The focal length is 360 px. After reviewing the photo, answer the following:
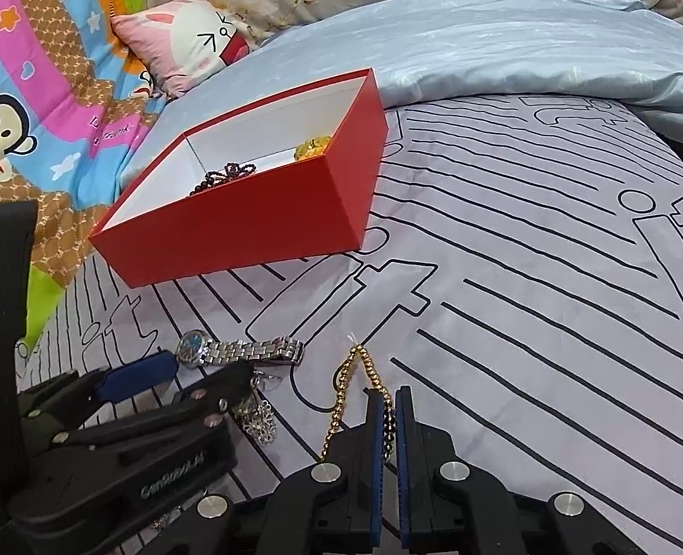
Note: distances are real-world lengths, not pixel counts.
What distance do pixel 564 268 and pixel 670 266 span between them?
64 millimetres

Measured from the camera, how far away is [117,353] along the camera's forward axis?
0.242 meters

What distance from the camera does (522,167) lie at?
0.748ft

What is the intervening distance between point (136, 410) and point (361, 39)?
0.673 meters

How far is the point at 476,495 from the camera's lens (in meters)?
0.062

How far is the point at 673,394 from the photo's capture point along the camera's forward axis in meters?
0.098

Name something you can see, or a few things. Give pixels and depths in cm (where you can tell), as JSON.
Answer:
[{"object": "blue quilt", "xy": [507, 50], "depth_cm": 35.3}, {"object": "silver pendant necklace", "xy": [260, 416]}, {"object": "gold bead chain", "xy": [342, 385]}]

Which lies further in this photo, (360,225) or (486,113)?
(486,113)

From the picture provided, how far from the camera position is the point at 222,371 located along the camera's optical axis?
0.166 metres

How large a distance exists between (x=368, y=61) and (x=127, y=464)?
0.507 metres

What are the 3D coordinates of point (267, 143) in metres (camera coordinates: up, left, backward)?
(0.144, 0.083, -0.372)

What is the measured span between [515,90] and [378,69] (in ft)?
0.544

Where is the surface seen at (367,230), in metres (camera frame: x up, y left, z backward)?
(0.030, -0.016, -0.233)

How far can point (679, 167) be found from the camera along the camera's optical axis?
0.604 ft

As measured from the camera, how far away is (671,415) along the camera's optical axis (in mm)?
93

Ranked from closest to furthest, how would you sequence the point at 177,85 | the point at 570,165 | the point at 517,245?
the point at 517,245, the point at 570,165, the point at 177,85

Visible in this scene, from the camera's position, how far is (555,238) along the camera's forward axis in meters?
0.175
